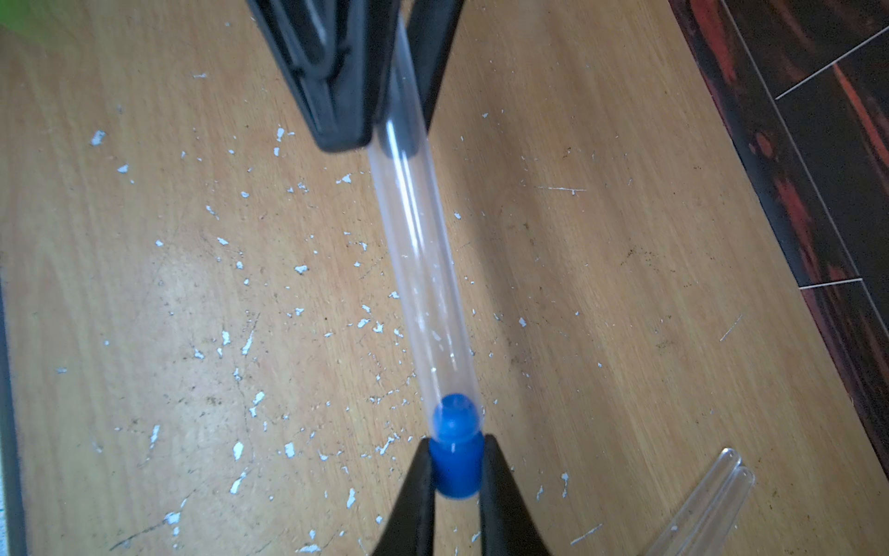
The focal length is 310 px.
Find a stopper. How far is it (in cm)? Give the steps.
Pixel: (454, 469)
Edge pixels: (429, 444), (483, 448)
Span in the image = √((483 − 429)² + (448 − 444)²) = 54 px
True span ≈ 1.5 cm
Depth = focal length × true span / span in the image = 310 × 1.5 / 54 = 8.6 cm
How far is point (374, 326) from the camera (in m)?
0.232
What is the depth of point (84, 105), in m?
0.212
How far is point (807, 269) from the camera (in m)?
0.400
